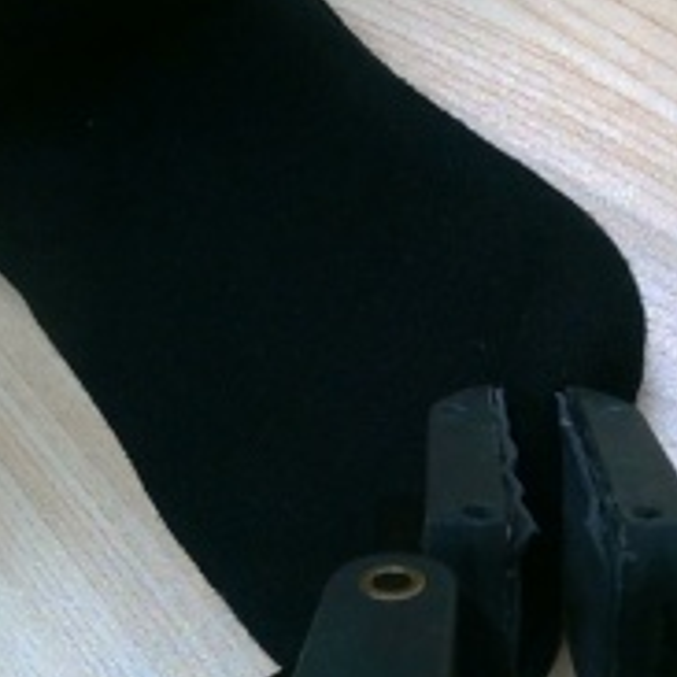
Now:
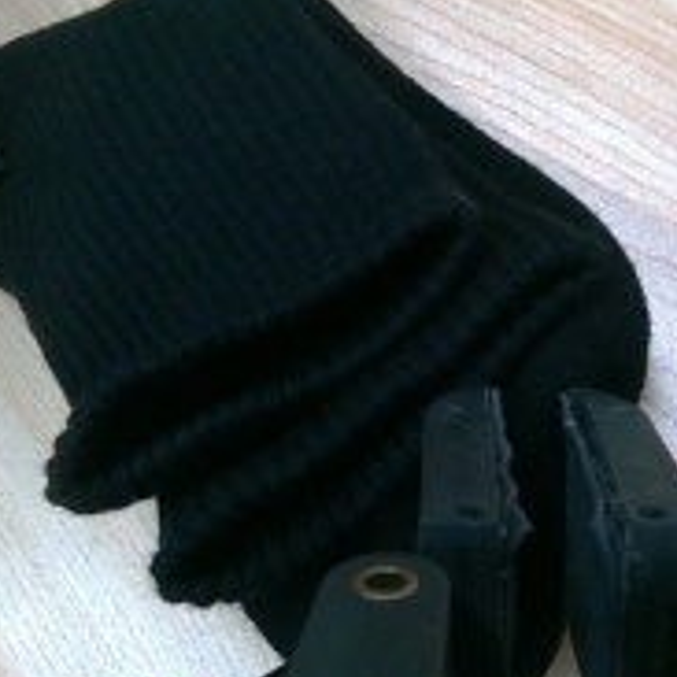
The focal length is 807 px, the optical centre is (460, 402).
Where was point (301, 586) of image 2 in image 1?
out of view
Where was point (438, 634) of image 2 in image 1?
on the gripper
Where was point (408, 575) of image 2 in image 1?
on the gripper
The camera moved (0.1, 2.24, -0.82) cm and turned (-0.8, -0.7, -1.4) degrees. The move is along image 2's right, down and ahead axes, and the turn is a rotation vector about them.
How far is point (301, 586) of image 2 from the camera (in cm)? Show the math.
Same point in image 1: out of view, so can't triangulate
Depth by eye ≈ 10.8 cm
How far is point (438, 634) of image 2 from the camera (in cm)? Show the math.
Same point in image 1: it moves with the camera, so can't triangulate
Depth by eye ≈ 5.6 cm
